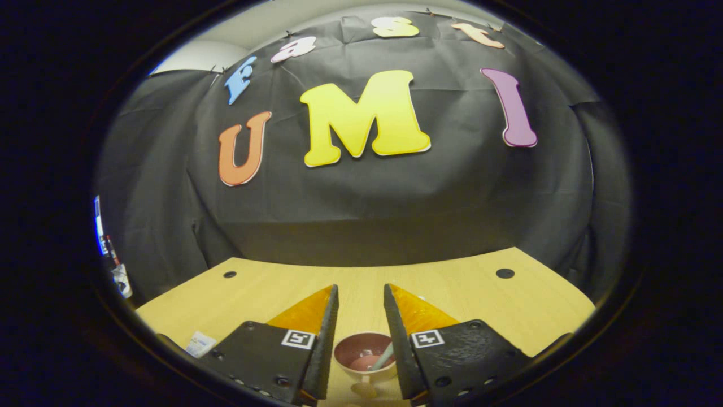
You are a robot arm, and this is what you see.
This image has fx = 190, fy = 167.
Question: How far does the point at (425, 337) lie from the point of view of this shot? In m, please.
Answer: approx. 0.058 meters

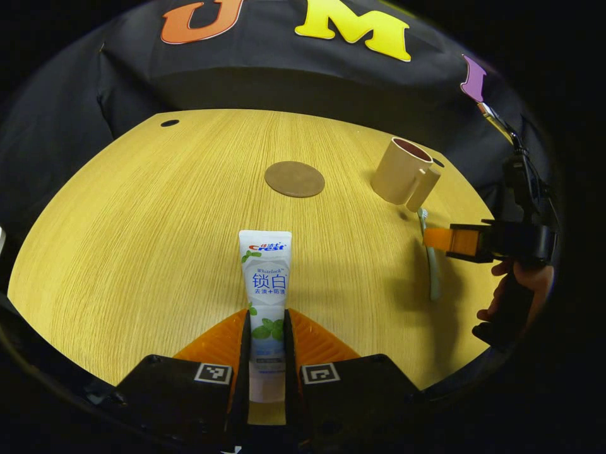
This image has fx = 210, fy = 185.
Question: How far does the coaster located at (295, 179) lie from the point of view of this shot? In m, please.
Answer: approx. 0.272 meters

